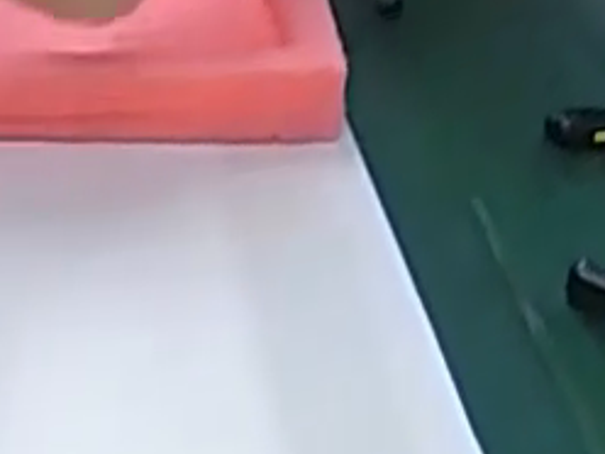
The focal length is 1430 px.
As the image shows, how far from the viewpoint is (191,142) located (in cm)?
57.6

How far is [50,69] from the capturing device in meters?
0.538

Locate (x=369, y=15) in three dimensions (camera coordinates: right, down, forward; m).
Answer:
(0.033, -0.104, 0.712)

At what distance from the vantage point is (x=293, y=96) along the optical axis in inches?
22.63

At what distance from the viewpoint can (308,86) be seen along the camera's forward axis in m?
0.571

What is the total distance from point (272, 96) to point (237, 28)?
4.16 inches

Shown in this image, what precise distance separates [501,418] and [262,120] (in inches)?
7.09

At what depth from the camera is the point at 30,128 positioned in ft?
1.829

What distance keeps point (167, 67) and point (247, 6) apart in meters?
0.116

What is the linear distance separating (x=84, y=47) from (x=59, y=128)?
34 millimetres

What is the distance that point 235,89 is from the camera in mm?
570

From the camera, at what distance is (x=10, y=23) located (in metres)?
0.551

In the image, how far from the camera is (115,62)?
0.554 metres

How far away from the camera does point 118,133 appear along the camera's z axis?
0.568 m

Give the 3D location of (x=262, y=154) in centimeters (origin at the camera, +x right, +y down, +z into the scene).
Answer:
(-1.6, -2.9, 58.3)

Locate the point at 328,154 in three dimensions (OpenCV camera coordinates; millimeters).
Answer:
(10, -29, 575)
